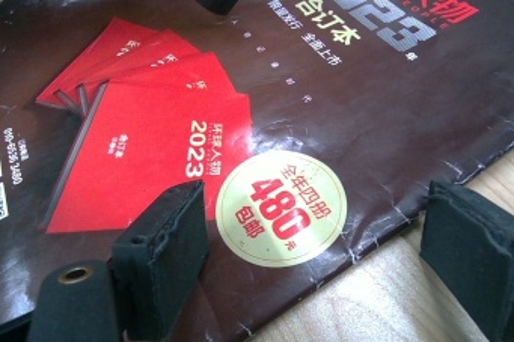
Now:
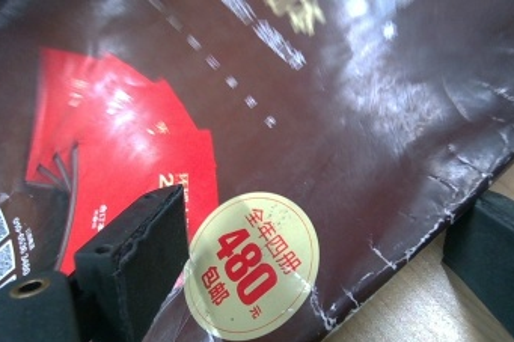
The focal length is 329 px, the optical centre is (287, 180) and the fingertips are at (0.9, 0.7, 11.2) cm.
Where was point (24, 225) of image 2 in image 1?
[18, 136]
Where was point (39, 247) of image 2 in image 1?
[35, 159]
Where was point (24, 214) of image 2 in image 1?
[21, 127]
